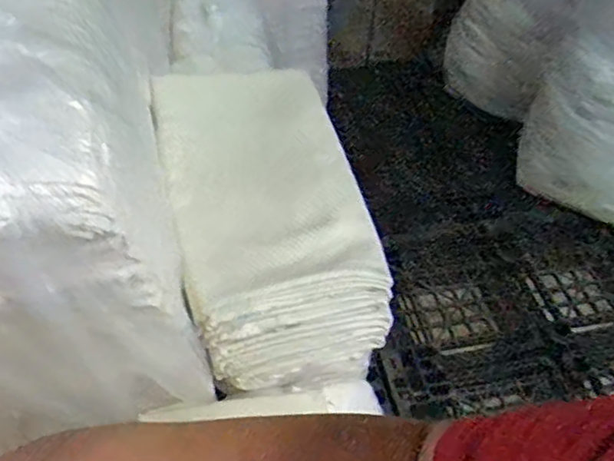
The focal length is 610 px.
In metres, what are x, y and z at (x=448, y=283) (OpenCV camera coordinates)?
(0.496, 0.187, 2.138)

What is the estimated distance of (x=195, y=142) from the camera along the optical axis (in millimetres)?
974

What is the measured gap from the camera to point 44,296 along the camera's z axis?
22.59 inches

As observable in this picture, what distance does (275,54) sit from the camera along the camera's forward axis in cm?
203.2

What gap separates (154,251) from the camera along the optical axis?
2.052ft

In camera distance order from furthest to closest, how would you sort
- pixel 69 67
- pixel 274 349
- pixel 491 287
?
pixel 491 287 → pixel 274 349 → pixel 69 67

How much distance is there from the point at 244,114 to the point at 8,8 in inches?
20.03

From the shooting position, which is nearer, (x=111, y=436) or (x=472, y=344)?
(x=111, y=436)

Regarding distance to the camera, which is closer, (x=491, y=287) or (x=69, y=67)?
(x=69, y=67)

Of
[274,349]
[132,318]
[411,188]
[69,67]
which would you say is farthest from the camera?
[411,188]

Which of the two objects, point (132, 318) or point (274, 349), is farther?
point (274, 349)

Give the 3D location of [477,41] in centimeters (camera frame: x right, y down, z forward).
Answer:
(75.9, -83.8, 271.3)

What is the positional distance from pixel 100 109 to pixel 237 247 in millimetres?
345

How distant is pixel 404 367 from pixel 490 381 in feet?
0.954

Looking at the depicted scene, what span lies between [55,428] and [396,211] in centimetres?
179.3

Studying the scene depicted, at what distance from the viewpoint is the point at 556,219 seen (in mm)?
2308

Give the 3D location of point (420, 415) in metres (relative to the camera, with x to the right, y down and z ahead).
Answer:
(0.319, 0.521, 1.722)

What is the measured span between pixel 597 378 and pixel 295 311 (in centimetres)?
144.0

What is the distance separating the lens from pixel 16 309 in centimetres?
57.7

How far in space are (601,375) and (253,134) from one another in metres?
1.478

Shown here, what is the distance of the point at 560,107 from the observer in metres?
2.263

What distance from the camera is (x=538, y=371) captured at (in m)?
1.928

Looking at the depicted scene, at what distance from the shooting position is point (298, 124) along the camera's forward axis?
103.7 centimetres
